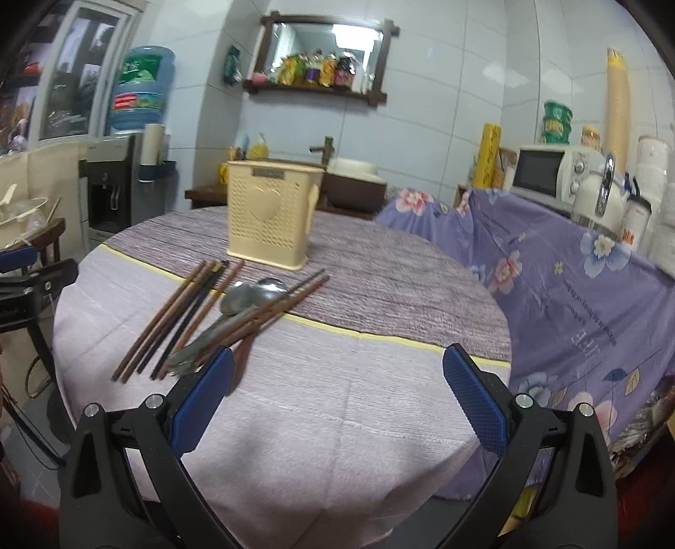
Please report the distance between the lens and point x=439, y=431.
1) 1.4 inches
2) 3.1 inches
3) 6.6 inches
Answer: 3) 6.6 inches
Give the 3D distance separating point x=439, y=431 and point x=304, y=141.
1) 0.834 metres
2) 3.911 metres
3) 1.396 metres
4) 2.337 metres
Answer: 3) 1.396 metres
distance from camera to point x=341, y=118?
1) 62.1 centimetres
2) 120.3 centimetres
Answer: 2) 120.3 centimetres
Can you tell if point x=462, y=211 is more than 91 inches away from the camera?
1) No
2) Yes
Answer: 1) No
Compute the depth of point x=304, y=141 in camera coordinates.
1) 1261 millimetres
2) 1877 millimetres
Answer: 1) 1261 millimetres
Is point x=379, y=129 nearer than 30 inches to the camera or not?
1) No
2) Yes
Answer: 1) No
